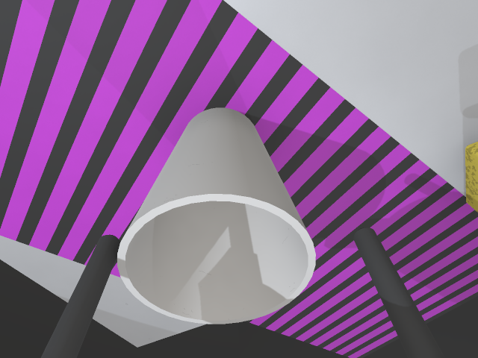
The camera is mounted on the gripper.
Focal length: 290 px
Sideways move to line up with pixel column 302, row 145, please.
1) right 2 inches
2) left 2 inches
1) right 2 inches
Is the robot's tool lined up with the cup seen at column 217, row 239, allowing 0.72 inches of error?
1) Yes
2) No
2) No
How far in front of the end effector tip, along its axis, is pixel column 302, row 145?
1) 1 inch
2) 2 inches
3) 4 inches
3) 4 inches
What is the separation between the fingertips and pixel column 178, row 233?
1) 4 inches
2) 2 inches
2) 2 inches
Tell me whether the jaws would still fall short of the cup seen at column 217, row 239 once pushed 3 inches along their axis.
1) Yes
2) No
2) No
